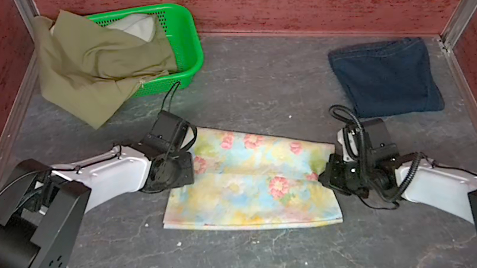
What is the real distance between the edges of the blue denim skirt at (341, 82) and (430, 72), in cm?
22.1
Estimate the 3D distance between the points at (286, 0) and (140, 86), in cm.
47.1
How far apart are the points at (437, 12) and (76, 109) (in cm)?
100.6
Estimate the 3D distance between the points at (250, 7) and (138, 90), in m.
0.403
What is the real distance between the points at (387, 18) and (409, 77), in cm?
20.7
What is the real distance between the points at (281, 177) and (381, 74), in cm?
41.2
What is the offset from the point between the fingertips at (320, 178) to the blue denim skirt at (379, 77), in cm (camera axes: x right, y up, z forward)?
19.2, 22.5, 17.0
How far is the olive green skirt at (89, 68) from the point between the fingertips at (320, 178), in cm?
65.2
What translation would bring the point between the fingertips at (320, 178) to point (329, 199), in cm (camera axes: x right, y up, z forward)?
0.5, -2.9, -6.1
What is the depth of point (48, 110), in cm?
107.0
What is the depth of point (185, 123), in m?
0.788
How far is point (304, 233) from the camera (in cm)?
88.0
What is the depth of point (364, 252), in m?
0.859
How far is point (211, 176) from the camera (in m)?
0.950
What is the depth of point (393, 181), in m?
0.685
